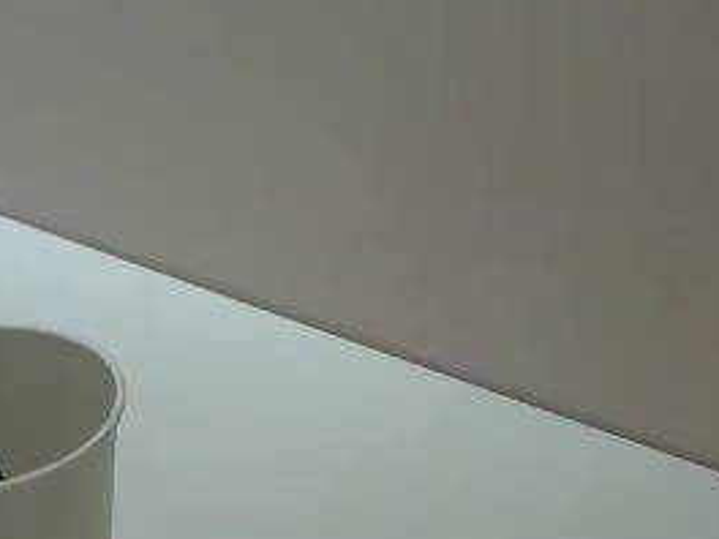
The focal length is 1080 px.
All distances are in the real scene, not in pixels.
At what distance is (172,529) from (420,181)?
0.650 ft

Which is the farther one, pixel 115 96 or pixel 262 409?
pixel 115 96

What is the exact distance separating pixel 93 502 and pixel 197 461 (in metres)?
0.163

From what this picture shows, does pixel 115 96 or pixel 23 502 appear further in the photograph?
pixel 115 96

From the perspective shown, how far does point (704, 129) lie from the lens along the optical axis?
1.463ft

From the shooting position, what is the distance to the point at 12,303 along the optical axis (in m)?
0.613

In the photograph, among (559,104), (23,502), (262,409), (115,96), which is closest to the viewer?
(23,502)

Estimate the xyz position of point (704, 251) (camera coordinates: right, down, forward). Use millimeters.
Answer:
(156, -8, 469)

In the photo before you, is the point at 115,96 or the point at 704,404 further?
the point at 115,96

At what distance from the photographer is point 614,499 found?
49.2cm

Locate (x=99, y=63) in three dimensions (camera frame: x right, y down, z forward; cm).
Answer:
(-13.4, -10.8, 60.5)

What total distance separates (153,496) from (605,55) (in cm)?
27.5

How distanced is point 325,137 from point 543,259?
126 millimetres

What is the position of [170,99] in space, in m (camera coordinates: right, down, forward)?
(-0.095, -0.088, 0.590)

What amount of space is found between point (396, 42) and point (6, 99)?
0.256 metres

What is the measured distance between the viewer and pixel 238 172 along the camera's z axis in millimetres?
589

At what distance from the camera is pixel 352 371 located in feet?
1.873

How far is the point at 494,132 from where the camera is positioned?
0.500m

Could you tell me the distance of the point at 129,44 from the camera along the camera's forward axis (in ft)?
1.931

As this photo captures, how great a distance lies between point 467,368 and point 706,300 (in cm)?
14.0

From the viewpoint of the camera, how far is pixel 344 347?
1.935 feet

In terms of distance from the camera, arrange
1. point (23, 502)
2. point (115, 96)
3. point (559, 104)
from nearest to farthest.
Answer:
point (23, 502) → point (559, 104) → point (115, 96)

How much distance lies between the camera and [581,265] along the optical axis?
505 millimetres
